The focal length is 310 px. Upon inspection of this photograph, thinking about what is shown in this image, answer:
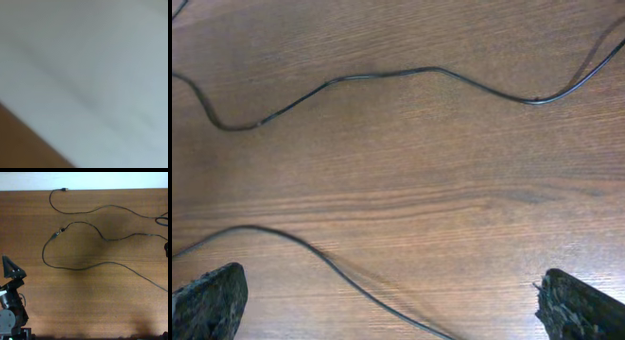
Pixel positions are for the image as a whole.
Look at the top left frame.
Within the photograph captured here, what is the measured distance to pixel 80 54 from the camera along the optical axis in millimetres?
632

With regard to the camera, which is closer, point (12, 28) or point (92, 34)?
point (92, 34)

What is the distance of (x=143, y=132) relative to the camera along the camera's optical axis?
61.2 cm

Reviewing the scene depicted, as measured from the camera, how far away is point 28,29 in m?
0.66

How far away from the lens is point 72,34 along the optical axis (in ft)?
2.07

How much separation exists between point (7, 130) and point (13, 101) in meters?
0.09

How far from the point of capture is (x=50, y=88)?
66.2 centimetres

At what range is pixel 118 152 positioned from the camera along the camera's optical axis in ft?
2.07

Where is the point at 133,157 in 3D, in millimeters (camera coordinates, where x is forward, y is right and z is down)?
(625, 97, 145)

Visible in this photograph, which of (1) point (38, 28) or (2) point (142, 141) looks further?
(1) point (38, 28)

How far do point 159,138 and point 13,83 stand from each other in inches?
12.93

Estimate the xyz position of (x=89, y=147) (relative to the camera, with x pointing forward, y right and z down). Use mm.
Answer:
(651, 11, 129)

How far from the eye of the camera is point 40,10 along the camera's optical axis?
647mm

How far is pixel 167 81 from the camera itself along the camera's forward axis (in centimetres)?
58.5

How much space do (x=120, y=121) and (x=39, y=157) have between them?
0.17 meters

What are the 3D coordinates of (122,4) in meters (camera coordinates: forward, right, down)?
(0.593, 0.075, -0.156)

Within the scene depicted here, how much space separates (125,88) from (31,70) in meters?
0.20

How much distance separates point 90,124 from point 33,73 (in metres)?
0.16

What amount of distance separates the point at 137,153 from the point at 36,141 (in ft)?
0.67

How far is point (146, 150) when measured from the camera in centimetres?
61.4

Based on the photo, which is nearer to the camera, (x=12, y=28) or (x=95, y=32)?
(x=95, y=32)
